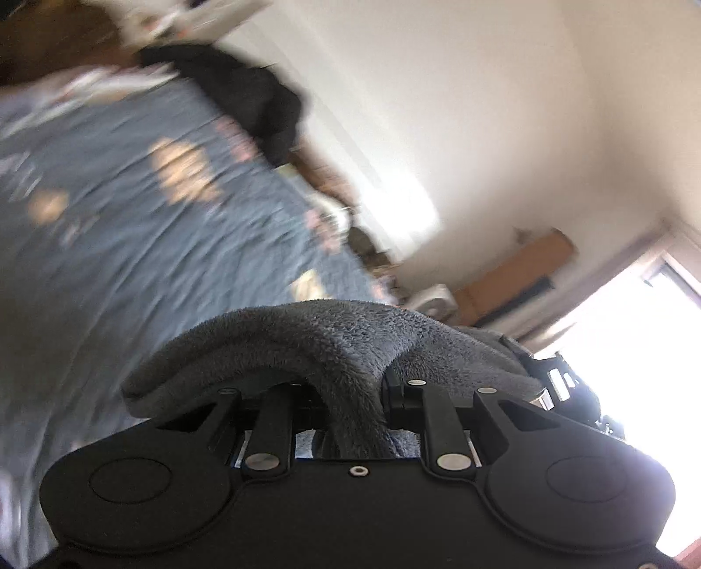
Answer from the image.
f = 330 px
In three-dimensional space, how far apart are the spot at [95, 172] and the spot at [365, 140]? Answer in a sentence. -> In the real scene, the spot at [95, 172] and the spot at [365, 140] are separated by 1465 mm, point to point.
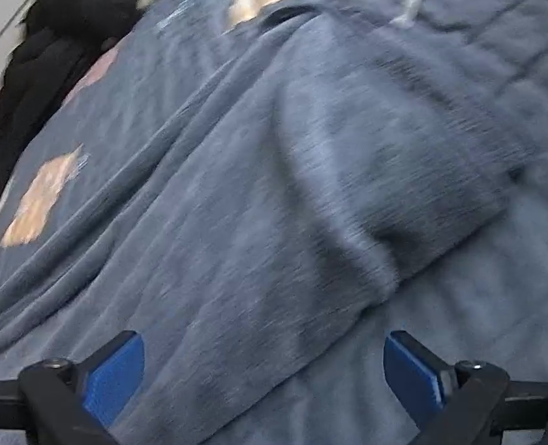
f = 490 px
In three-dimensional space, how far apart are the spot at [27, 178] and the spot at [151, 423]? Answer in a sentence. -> In the real scene, the spot at [27, 178] and the spot at [151, 423] are separated by 824 mm, point to point.
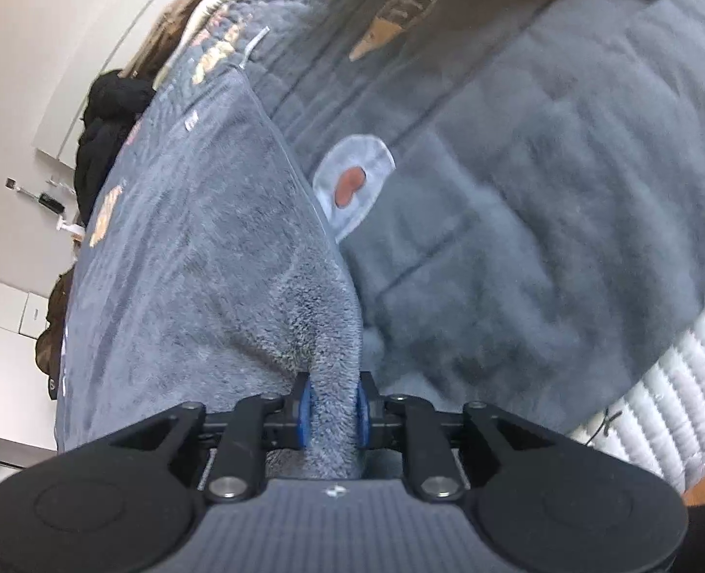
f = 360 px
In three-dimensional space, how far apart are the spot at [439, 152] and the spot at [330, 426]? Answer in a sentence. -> In the real scene, the spot at [439, 152] and the spot at [330, 426] are separated by 130 mm, point to point.
